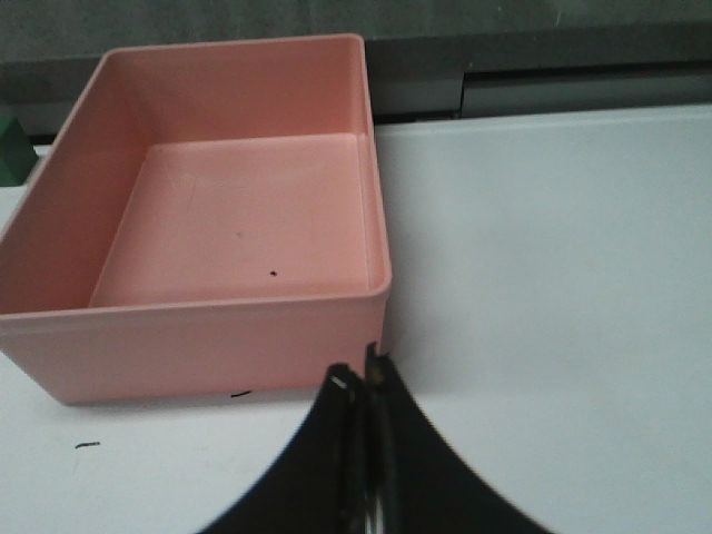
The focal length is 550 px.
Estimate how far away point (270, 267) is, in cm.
44.5
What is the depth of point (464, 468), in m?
0.075
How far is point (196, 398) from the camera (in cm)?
36.7
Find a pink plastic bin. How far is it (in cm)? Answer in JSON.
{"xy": [194, 247], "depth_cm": 46.5}
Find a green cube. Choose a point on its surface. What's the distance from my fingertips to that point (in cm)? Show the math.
Where the fingertips would meet: at (366, 404), depth: about 11.7 cm
Green cube: at (18, 156), depth: about 53.9 cm
Ahead = object depth - fingertip depth = 53.9 - 11.7 = 42.2 cm
Right of the fingertips: about -32.9 cm
Down from the fingertips: about -12.7 cm
Distance = sqrt(ahead^2 + right^2 + down^2) = sqrt(42.2^2 + (-32.9)^2 + (-12.7)^2) = 55.0 cm
